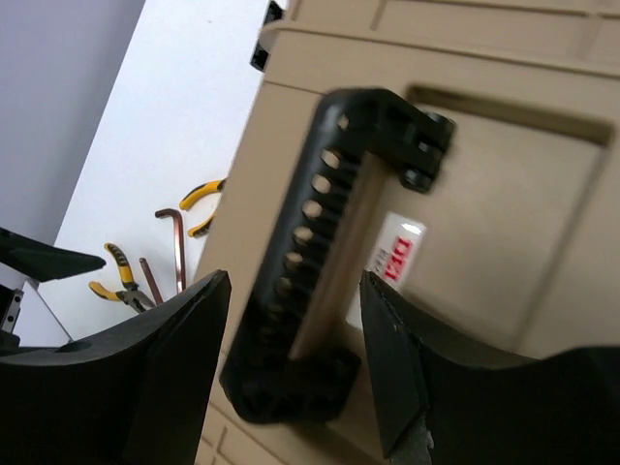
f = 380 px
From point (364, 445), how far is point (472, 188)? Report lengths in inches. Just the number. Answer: 5.1
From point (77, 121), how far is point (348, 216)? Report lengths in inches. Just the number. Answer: 27.8
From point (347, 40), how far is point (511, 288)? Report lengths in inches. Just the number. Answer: 5.1
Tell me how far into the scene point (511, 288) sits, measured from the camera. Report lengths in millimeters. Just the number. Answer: 152
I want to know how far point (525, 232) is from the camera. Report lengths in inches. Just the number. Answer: 6.0
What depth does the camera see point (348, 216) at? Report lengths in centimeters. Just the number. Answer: 15.9
